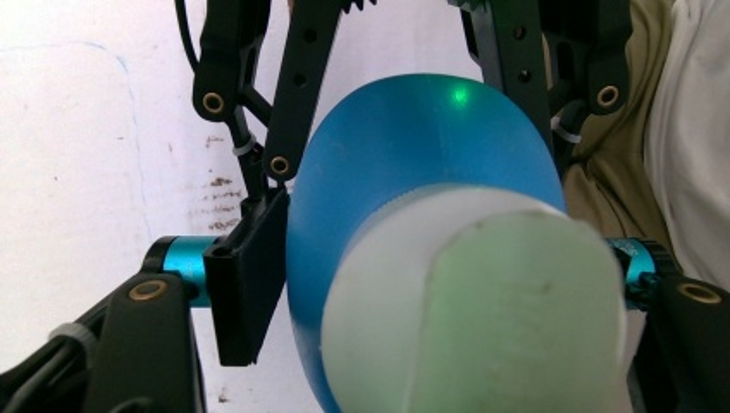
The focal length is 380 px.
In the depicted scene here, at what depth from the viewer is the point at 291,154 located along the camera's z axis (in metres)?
0.12

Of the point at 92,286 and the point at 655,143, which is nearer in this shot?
the point at 92,286

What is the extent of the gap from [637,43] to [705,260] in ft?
0.79

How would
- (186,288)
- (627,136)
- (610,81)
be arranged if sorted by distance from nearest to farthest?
1. (186,288)
2. (610,81)
3. (627,136)

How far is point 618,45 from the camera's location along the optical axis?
106mm

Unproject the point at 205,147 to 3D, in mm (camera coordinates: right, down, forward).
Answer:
(-126, -47, 295)

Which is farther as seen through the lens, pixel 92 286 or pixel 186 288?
pixel 92 286

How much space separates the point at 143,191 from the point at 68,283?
0.10 meters

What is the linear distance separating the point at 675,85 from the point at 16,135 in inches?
23.83

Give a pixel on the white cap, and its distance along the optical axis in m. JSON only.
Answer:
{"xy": [469, 302], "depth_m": 0.049}

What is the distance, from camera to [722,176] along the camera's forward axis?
0.34 metres

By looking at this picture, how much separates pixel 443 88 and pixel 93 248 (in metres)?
0.33

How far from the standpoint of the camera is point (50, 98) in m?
0.29

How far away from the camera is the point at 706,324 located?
6.1 cm

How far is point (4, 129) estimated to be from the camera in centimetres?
28.9

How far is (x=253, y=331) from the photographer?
0.09 meters

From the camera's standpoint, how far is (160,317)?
0.215 ft

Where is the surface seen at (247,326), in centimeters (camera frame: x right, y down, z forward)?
(-2.6, 2.6, 8.2)
